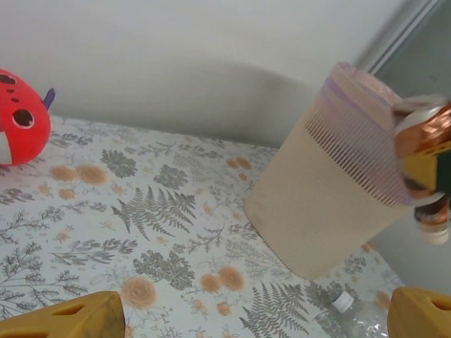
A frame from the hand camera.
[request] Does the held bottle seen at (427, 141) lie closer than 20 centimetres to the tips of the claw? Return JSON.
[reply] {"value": false}
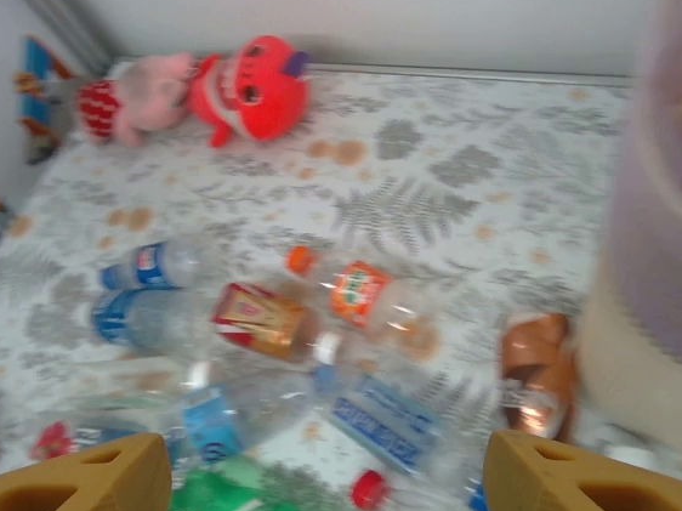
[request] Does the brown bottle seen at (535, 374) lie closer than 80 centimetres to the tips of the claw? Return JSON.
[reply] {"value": true}
